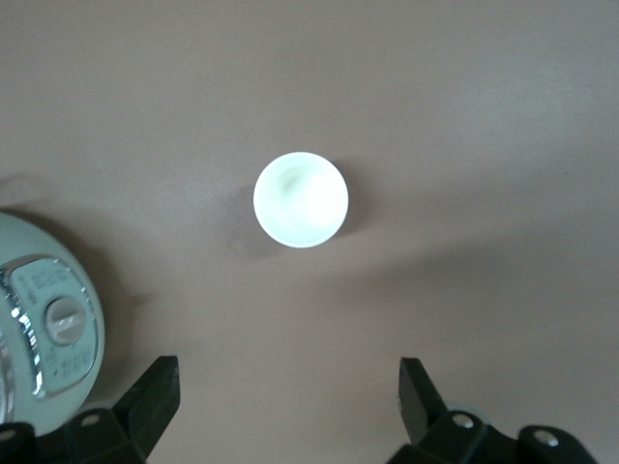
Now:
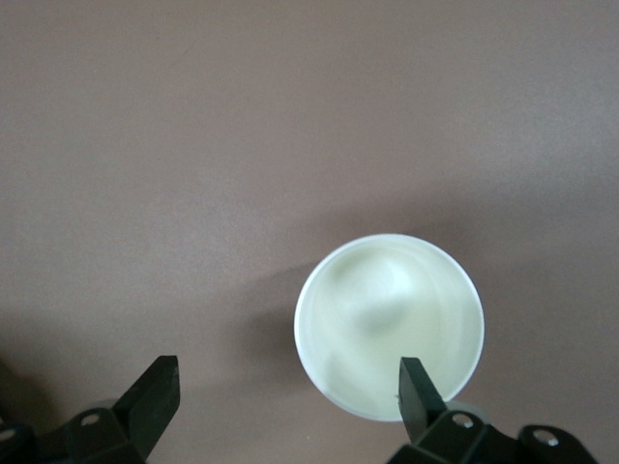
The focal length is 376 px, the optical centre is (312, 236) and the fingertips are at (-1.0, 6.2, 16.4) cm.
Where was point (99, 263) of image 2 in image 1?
[139, 177]
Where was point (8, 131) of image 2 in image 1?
[80, 92]
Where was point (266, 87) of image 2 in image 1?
[245, 67]
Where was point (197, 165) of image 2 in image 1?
[201, 117]
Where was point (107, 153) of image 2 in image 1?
[144, 107]
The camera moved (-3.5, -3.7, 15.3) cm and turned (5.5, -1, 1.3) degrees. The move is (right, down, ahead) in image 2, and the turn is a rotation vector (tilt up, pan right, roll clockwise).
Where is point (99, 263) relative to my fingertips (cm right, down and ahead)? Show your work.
Same point in image 1: (139, 177)
Lens distortion: small
Without the rotation = (139, 177) rotated by (-5.5, 1, -1.3) degrees = (148, 218)
Shift in x = 148 - 99 = 49 px
Pixels from centre = 148 - 312 = -164 px
Depth = (focal length * move right - pixels from centre * move ahead) / shift = (376 * (-3.5) - (-164) * 15.3) / 49 = (-1316 - (-2509.2)) / 49 = 1193.2 / 49 = 24.4 cm
Right of the camera = (x - centre x) * depth / focal length = (99 - 312) * 24.4 / 376 = -13.8 cm
Down from the camera = (y - centre y) * depth / focal length = (263 - 236) * 24.4 / 376 = 1.8 cm
From the fingertips = (right, down, depth) - fingertips = (-13.8, 1.8, 24.4) - (-1.0, 6.2, 16.4) = (-12.8, -4.4, 8.0) cm
Is that point where the fingertips would close? no
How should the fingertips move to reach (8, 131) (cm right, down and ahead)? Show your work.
Same point in image 1: (80, 92)
Lens distortion: small
Without the rotation = (80, 92) rotated by (-5.5, 1, -1.3) degrees = (93, 138)
Shift in x = 93 - 8 = 85 px
Pixels from centre = 93 - 312 = -219 px
Depth = (focal length * move right - pixels from centre * move ahead) / shift = (376 * (-3.5) - (-219) * 15.3) / 85 = (-1316 - (-3350.7)) / 85 = 2034.7 / 85 = 23.9 cm
Right of the camera: about -19.6 cm
Down from the camera: about -6.7 cm
From the fingertips = (right, down, depth) - fingertips = (-19.6, -6.7, 23.9) - (-1.0, 6.2, 16.4) = (-18.6, -12.9, 7.5) cm
Is that point where the fingertips would close? no
